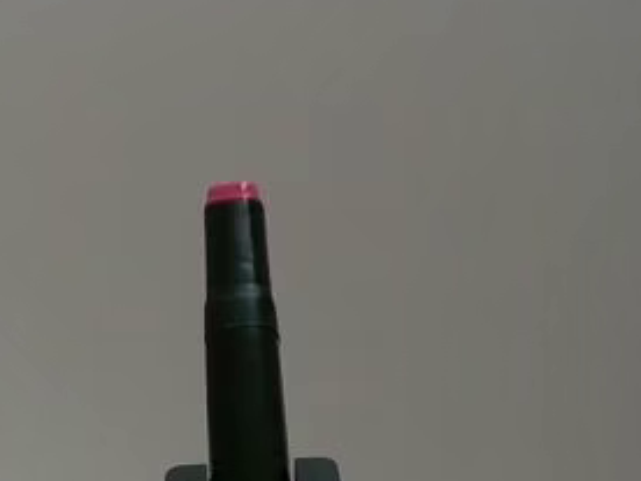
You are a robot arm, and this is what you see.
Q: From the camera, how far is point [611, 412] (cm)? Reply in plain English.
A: In this image, the depth of point [611, 412] is roughly 35.7 centimeters.
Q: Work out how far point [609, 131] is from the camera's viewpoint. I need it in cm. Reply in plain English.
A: The depth of point [609, 131] is 34.6 centimeters.
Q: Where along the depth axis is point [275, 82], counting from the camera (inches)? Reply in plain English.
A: From the viewpoint of this photo, point [275, 82] is 15.0 inches away.
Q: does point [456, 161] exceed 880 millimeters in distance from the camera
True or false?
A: False.
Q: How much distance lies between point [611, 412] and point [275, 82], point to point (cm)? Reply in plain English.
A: As the crow flies, point [611, 412] to point [275, 82] is 18.4 centimeters.
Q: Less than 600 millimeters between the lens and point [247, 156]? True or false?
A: True.
